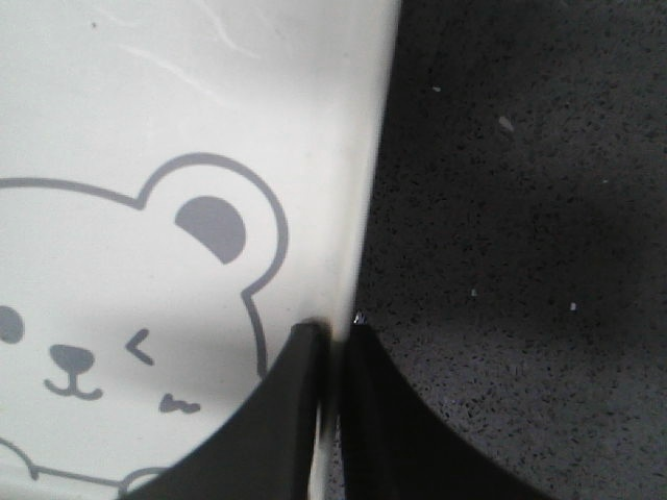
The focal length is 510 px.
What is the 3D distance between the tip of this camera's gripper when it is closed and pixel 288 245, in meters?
0.03

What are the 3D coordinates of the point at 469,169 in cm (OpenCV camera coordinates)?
(5.4, -2.5, 20.6)

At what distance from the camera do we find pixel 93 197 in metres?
0.13

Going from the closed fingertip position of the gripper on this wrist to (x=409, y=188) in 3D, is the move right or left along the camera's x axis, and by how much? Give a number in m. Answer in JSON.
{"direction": "right", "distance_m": 0.030}

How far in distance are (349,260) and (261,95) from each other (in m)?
0.05

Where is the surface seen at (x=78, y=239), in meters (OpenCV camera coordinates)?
(-0.065, 0.002, 0.133)

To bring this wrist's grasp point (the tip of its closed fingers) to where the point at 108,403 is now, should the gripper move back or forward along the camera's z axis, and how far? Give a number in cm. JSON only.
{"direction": "forward", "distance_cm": 2.4}

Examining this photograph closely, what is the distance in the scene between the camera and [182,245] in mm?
131

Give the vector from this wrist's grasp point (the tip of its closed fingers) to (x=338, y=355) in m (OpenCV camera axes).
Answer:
(0.001, -0.005, -0.015)

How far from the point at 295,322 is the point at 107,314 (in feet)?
0.17

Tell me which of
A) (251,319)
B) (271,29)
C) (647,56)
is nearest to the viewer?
(271,29)

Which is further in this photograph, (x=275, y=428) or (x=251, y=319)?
(x=251, y=319)

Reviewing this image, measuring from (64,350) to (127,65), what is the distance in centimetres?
7.9

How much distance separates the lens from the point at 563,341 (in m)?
0.21

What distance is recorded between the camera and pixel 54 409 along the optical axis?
0.15 metres

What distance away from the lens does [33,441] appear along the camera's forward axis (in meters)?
0.15

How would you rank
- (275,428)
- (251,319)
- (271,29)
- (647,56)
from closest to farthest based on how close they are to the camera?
(275,428) < (271,29) < (251,319) < (647,56)

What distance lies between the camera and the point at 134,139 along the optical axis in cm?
12.5

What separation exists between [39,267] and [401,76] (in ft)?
0.47

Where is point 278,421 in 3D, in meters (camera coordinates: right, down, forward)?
(-0.008, 0.028, 0.077)

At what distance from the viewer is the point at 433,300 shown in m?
0.21

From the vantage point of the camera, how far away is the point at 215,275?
0.13 metres

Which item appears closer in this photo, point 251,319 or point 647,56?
point 251,319

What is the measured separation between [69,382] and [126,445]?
0.078 ft

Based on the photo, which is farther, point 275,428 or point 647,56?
point 647,56

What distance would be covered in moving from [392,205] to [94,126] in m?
0.12

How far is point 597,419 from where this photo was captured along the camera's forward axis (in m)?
0.22
